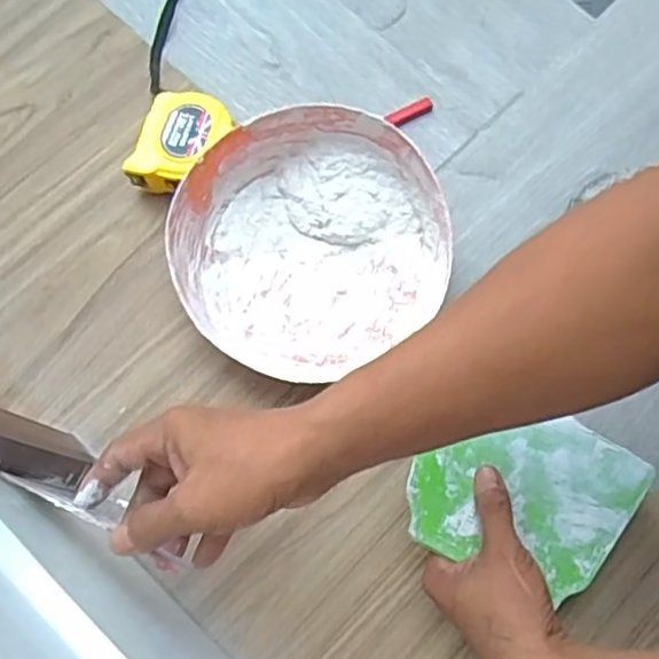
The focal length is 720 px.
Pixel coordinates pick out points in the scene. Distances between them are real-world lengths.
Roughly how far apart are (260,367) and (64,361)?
15.3 centimetres

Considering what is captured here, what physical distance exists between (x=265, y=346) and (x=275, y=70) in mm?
250

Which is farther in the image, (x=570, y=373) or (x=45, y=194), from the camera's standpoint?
(x=45, y=194)

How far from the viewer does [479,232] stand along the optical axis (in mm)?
598

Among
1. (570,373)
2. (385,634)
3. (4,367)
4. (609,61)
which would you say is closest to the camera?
(570,373)

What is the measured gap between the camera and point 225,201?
603mm

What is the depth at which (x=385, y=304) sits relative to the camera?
58.1 cm

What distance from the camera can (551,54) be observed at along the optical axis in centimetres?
64.4

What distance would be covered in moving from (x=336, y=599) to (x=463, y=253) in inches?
11.42

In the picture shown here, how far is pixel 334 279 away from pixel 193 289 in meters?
0.112

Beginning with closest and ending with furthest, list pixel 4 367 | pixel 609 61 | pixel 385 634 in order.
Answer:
pixel 385 634 < pixel 4 367 < pixel 609 61

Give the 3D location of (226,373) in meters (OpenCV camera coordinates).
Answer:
(-0.080, 0.034, 0.570)

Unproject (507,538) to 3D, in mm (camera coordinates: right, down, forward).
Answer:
(112, 132, 447)

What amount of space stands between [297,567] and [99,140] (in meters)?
0.389

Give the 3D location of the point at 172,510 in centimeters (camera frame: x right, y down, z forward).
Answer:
(-8.1, 9.4, 37.4)

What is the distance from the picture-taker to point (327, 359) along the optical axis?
56.9 centimetres

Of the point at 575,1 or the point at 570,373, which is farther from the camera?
the point at 575,1

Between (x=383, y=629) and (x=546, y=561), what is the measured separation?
0.129m

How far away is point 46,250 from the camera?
23.55 inches

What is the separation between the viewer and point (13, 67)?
648mm

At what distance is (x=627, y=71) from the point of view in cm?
63.8

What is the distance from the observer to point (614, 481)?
1.645 feet

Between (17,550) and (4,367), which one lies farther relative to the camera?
(4,367)
